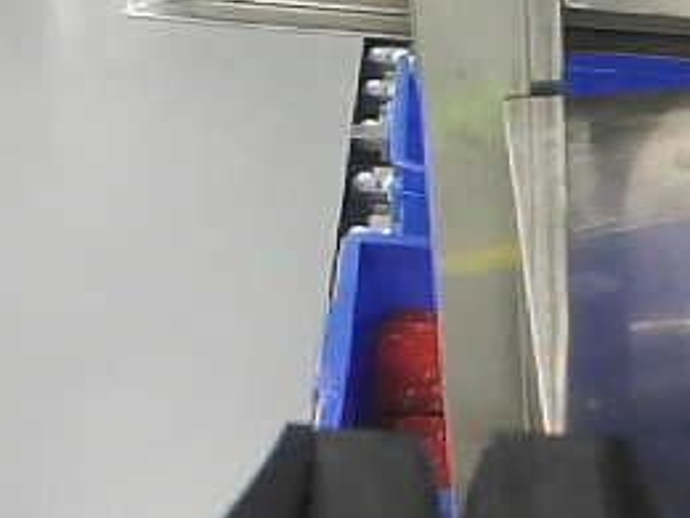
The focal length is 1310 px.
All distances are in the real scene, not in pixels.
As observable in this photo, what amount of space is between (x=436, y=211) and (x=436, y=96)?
0.054m

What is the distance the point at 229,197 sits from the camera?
88.02 inches

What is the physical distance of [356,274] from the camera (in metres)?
1.014

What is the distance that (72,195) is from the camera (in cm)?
229.6

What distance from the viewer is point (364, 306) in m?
1.040

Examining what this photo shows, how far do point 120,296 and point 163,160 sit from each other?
496 millimetres

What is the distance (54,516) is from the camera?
5.018ft

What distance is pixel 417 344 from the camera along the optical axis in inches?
40.85

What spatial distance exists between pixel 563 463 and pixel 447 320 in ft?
1.660

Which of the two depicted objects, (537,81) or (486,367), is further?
(486,367)

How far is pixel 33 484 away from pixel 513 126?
1184mm

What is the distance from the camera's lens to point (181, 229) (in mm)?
2145

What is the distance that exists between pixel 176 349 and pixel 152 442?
211 millimetres

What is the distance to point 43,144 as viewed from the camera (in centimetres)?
250.7

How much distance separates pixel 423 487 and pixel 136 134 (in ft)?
8.048

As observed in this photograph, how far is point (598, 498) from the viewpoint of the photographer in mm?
103

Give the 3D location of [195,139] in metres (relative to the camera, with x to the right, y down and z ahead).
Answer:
(-0.282, -0.225, 2.478)

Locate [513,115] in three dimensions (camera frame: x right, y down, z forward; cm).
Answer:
(7.0, -6.0, 53.9)

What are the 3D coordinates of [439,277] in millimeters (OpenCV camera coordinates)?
(43, 9, 603)
